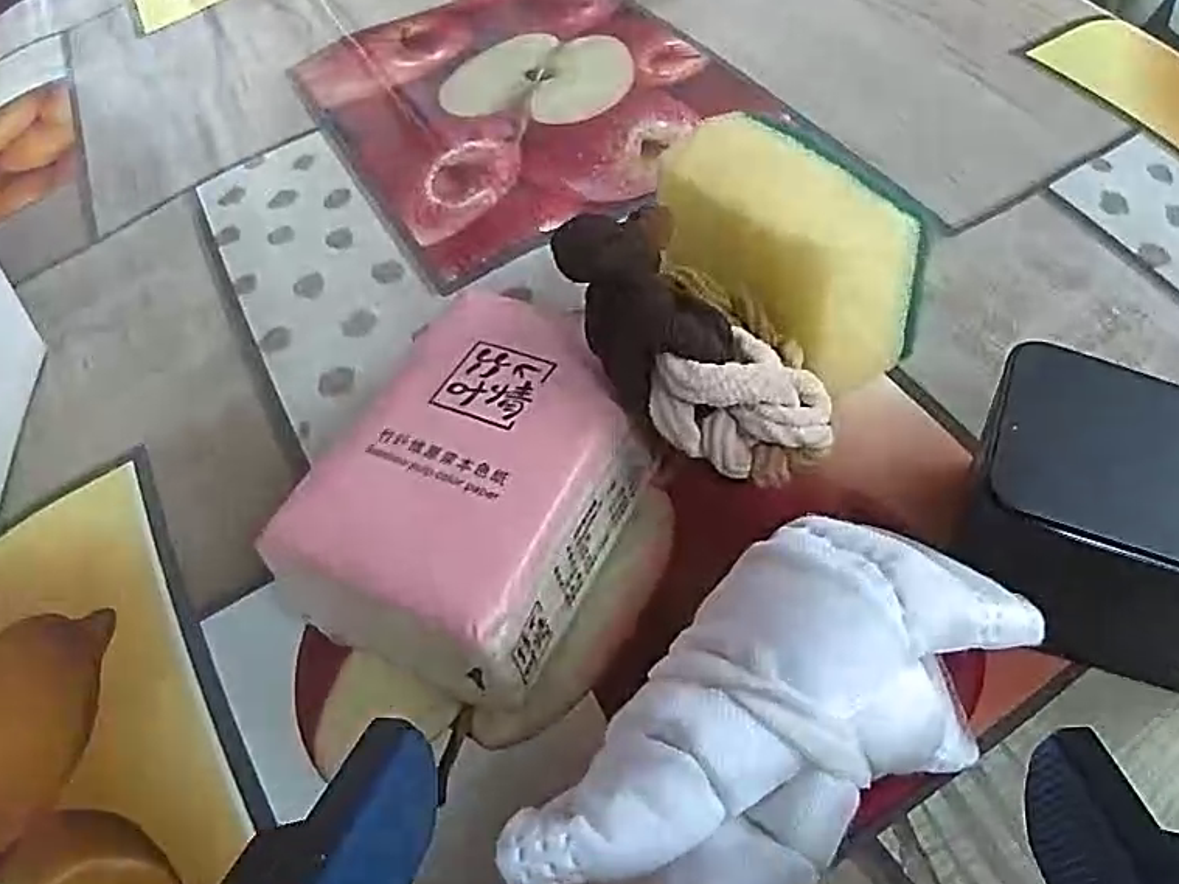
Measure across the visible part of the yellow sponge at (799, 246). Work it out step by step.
Physical size ≈ 6.3 cm
Endpoints: (672, 144), (906, 332)
Size in pixels = sqrt((906 - 672)^2 + (332 - 144)^2) = 300 px
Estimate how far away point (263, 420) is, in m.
0.203
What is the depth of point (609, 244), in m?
0.173
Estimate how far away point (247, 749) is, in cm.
15.6
